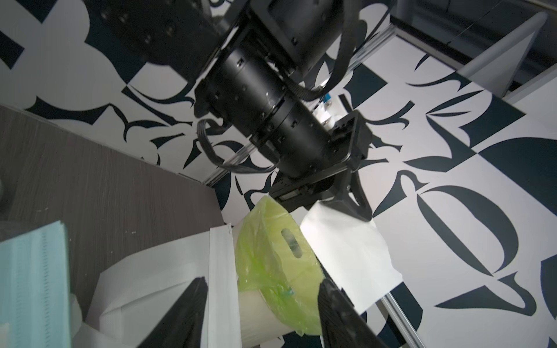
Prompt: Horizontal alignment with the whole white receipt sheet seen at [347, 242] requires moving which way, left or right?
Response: Right, judging by the image.

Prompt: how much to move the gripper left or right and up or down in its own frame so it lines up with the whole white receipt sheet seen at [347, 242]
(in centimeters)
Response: You'd move 6.9 centimetres to the right and 3.9 centimetres down.

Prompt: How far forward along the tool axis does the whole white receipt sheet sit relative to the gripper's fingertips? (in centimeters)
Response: Around 6.8 centimetres to go.

